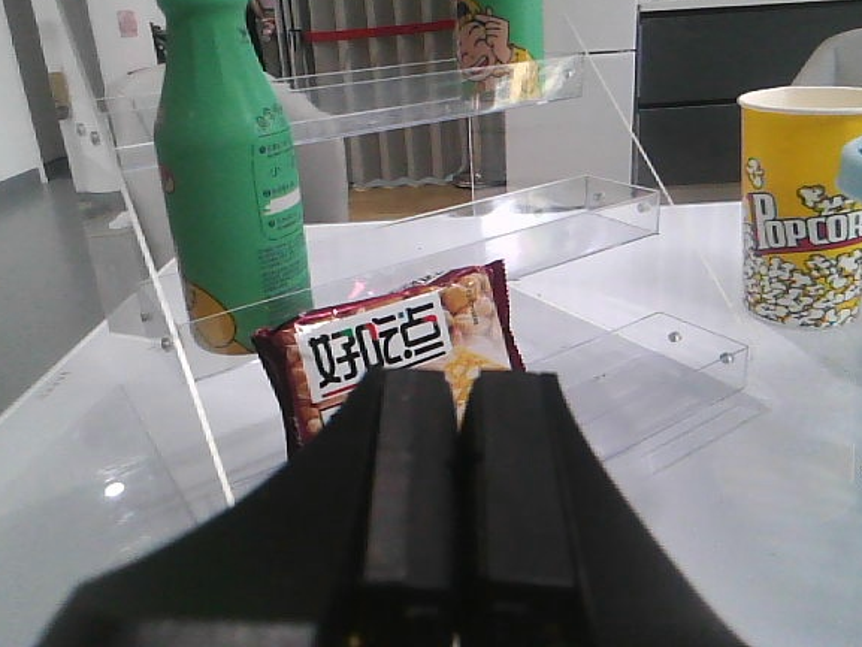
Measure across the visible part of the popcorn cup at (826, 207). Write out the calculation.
Actual size ≈ 19.7 cm
Endpoints: (826, 87), (826, 327)
Apparent size = 327 − 87 = 240 px
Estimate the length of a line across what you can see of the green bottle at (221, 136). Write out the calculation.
Actual size ≈ 6.3 cm
Endpoints: (156, 148), (290, 124)
Apparent size = √((290 − 156)² + (148 − 124)²) = 136 px
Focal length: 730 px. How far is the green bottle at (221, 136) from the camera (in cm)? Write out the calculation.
Depth = focal length × actual size / apparent size = 730 × 6.3 / 136 = 33.8 cm
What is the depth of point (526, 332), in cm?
61.6
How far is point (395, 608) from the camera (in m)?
0.072
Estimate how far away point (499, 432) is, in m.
0.094
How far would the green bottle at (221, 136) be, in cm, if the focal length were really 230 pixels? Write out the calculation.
Depth = focal length × actual size / apparent size = 230 × 6.3 / 136 = 10.7 cm
